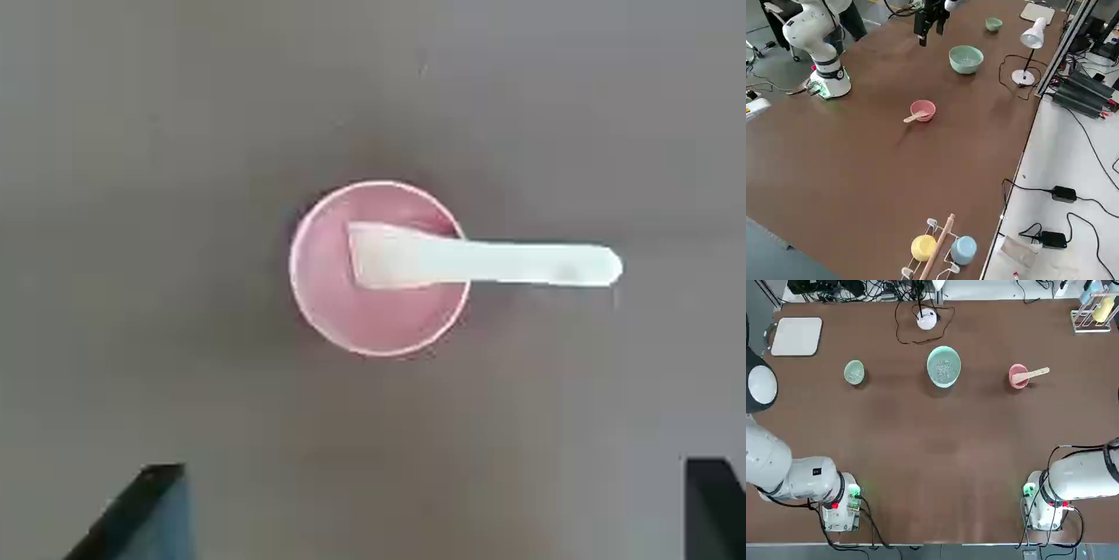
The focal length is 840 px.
| fingertip plane to the pink bowl located at (x=363, y=322) | 41.6 cm |
| the pink bowl located at (x=363, y=322) lateral displacement | left 8.1 cm |
